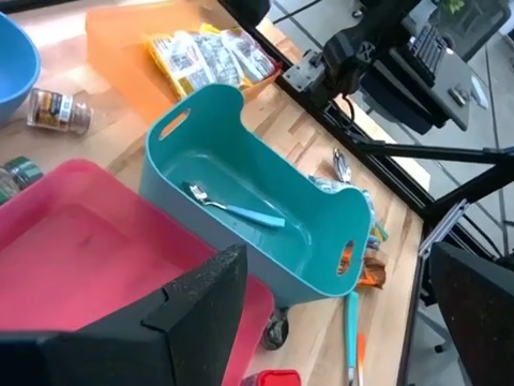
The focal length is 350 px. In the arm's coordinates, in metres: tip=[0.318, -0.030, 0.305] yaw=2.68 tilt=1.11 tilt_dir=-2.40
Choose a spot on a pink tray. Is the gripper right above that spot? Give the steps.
Pink tray: at (74, 251)
Going straight down, the gripper lands at: (120, 384)
Offset right in the picture ≈ -0.079 m
Offset up in the picture ≈ 0.115 m
Picture right, in the arm's axes = (cos(yaw), sin(yaw)) = (cos(2.68), sin(2.68)) = (-0.895, 0.445)
Picture up, in the arm's axes = (-sin(yaw), cos(yaw)) = (-0.445, -0.895)
Move = offset right × picture right + offset up × picture up = -0.079 × (-0.895, 0.445) + 0.115 × (-0.445, -0.895) = (0.020, -0.138) m
Target = tip + move = (0.318, -0.030) + (0.020, -0.138) = (0.338, -0.168) m
Length of the move = √(0.020² + (-0.138)²) = 0.139 m
Lined up (within 0.02 m)? 0.139 ≥ 0.02, so no
